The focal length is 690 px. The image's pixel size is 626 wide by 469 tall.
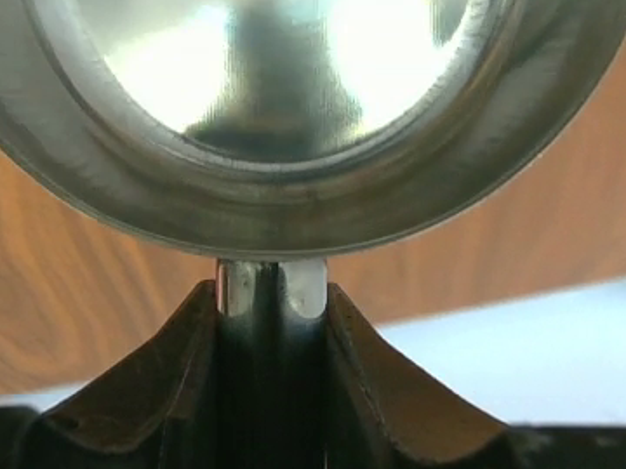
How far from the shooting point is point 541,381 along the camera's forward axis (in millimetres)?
550

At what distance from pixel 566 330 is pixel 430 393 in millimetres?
530

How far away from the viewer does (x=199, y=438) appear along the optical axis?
9.4cm

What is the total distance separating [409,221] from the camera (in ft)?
0.391

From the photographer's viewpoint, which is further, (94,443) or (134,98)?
(134,98)

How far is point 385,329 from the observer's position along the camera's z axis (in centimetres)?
56.3

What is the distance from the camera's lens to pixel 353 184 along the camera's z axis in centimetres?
12.6

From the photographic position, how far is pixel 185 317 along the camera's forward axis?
118mm

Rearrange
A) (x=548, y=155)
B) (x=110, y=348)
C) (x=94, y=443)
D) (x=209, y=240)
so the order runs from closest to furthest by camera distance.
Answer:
(x=94, y=443) < (x=209, y=240) < (x=548, y=155) < (x=110, y=348)

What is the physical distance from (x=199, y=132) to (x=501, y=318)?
49.4 cm

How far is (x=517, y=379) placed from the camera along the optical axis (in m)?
0.550

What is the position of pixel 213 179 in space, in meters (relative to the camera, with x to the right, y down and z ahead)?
(-0.019, -0.010, 0.125)

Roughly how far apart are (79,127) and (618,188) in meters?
0.367

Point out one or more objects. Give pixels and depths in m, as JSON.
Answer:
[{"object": "steel scoop", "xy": [273, 9], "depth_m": 0.124}]

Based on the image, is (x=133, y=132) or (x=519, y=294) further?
(x=519, y=294)

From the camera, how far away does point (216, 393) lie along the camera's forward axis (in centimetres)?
11.3

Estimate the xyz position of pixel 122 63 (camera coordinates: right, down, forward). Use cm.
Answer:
(-3.5, -3.1, 12.1)

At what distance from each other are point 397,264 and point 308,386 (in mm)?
314
